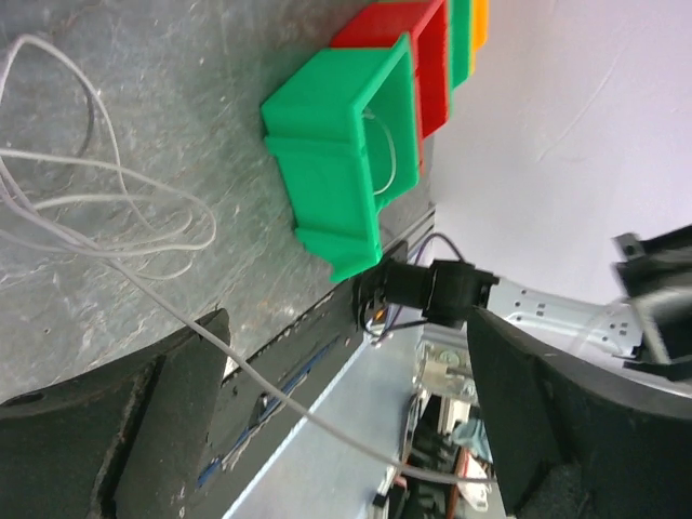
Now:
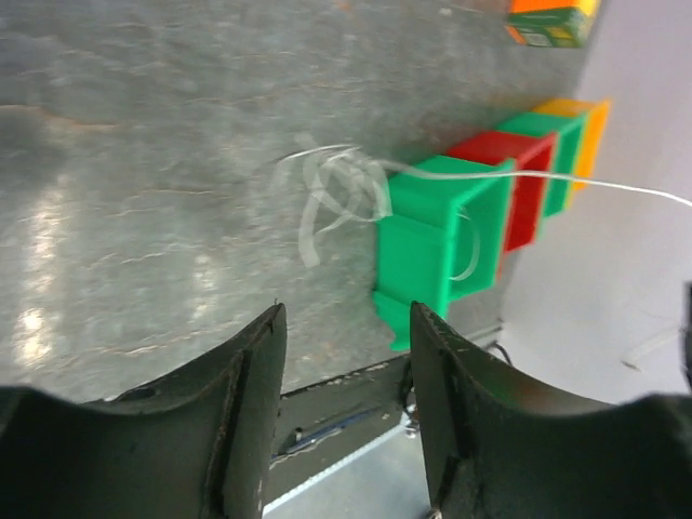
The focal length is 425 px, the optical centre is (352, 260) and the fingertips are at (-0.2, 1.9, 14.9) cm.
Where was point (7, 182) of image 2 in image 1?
out of view
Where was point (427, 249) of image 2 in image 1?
[340, 169]
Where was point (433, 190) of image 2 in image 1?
[326, 99]
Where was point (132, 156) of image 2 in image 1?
out of view
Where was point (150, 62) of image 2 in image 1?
out of view
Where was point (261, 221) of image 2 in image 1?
[123, 202]
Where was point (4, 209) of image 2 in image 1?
out of view
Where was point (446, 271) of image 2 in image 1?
[368, 188]
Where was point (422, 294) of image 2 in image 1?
[348, 217]
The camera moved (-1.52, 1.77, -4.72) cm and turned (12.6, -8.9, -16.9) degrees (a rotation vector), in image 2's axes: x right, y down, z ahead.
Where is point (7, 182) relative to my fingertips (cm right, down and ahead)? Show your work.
In image 1: out of view, so can't triangulate
Depth by eye ≈ 17.0 cm
Right of the camera ≈ -14.0 cm
Down from the camera ≈ -3.2 cm
From the fingertips = (right, down, depth) − fingertips = (-14.0, -3.2, 17.0) − (-0.2, 1.9, 14.9) = (-13.8, -5.1, 2.1) cm
Between the fingers? no
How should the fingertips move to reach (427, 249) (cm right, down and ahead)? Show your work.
In image 1: (340, 169)
Lens distortion: small
With the camera's turn undone = (340, 169) rotated by (-12.6, 8.9, 16.9) degrees = (418, 272)
Parallax in y = 272 − 249 = 23 px
Pixels from centre = 272 − 260 = 12 px
Depth = (focal length × move down − pixels from centre × move ahead) / parallax = (425 × 1.77 − 12 × (-4.72)) / 23 = (752.25 − (-56.64)) / 23 = 808.89 / 23 = 35.2 cm
Right of the camera = (x − centre x) × depth / focal length = (427 − 352) × 35.2 / 425 = 6.2 cm
Down from the camera = (y − centre y) × depth / focal length = (249 − 260) × 35.2 / 425 = -0.9 cm
From the fingertips = (right, down, depth) − fingertips = (6.2, -0.9, 35.2) − (-0.2, 1.9, 14.9) = (6.4, -2.8, 20.3) cm
Between the fingers? no
